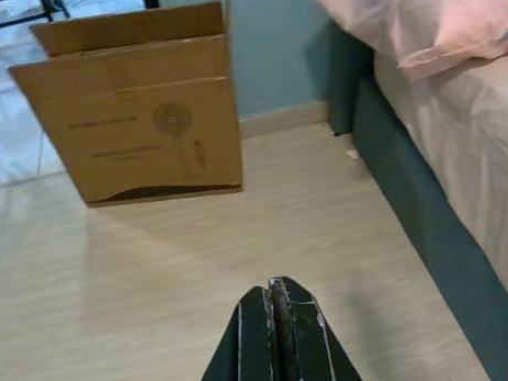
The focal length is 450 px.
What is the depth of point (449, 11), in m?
0.637
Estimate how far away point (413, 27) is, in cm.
70.3
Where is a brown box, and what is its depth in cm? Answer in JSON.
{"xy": [132, 99], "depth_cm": 91.7}
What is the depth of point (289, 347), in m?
0.080
